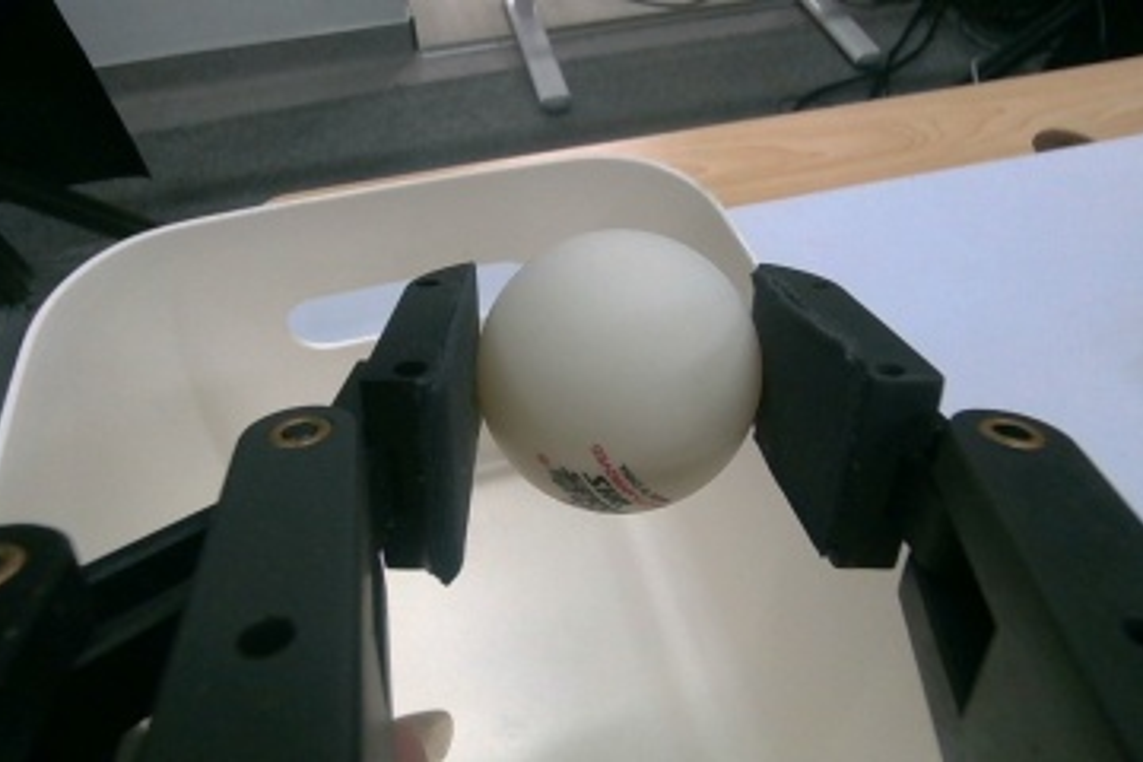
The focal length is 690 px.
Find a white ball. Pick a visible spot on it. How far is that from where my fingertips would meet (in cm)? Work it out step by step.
Where the fingertips would meet: at (601, 351), depth ≈ 10.8 cm
White ball: at (620, 341), depth ≈ 10.1 cm
Forward = object depth - fingertip depth = 10.1 - 10.8 = -0.7 cm
Right of the fingertips ≈ 0.3 cm
Down from the fingertips ≈ -0.1 cm
Straight-line distance = √(forward² + right² + down²) = √((-0.7)² + 0.3² + (-0.1)²) = 0.8 cm
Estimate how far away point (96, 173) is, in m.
1.116
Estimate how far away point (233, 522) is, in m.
0.063
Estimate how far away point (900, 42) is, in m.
1.741
